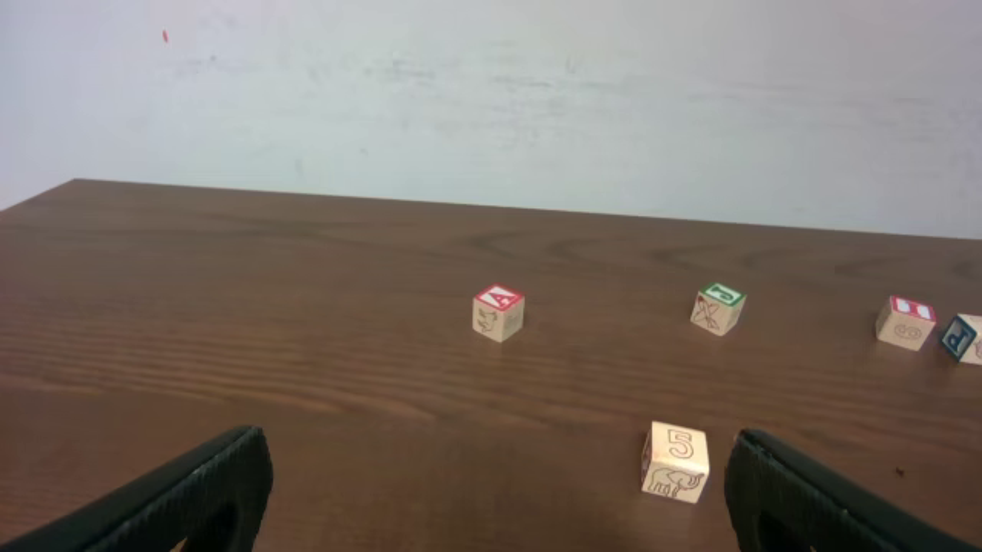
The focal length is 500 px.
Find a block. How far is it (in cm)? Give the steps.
Location: (677, 451)
Edges: (668, 498), (682, 429)
Size in the image = sqrt((682 - 668)^2 + (498 - 429)^2) = 70 px
True size ≈ 3.8 cm
Distance = focal length * true size / size in the image = 500 * 3.8 / 70 = 27.1 cm
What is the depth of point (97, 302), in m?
0.41
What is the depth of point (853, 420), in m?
0.34
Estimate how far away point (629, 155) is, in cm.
61.6
